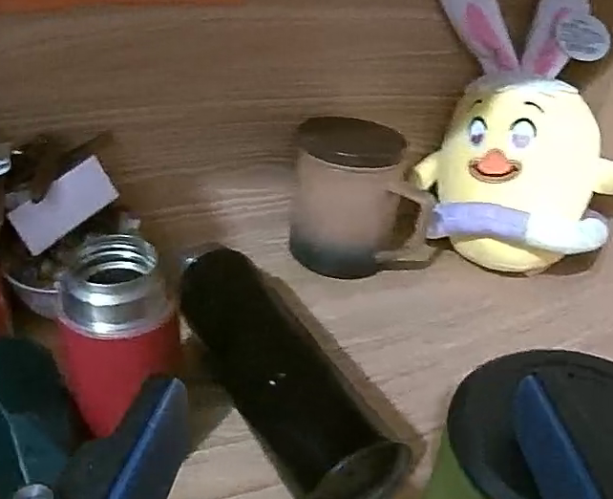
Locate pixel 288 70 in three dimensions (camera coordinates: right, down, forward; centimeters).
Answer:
(-1.6, -14.8, 47.1)

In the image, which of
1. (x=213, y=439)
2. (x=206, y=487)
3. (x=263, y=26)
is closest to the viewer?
(x=206, y=487)

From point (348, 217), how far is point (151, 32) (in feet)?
0.686

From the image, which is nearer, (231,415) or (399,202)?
(231,415)

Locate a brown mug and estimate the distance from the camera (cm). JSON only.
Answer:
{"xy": [346, 198], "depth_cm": 45.2}

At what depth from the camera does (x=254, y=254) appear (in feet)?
1.695

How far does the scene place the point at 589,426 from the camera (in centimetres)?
9.1

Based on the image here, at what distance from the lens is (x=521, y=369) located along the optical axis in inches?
5.42

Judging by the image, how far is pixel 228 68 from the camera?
17.65 inches

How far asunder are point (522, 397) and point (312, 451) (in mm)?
177

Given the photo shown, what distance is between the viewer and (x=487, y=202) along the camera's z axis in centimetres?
46.6

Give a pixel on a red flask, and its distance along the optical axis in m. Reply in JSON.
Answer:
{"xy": [116, 332], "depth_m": 0.249}

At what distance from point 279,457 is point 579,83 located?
0.454m

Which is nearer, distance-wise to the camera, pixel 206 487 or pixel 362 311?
pixel 206 487

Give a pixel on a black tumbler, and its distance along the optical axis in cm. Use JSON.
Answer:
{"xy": [288, 379], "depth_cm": 30.3}

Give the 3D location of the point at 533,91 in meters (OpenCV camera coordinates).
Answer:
(0.194, -0.136, 0.466)

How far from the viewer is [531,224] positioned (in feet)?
1.445

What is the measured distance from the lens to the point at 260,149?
1.633 feet

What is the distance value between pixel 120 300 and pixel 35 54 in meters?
0.233

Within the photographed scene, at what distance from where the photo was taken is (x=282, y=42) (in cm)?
45.6
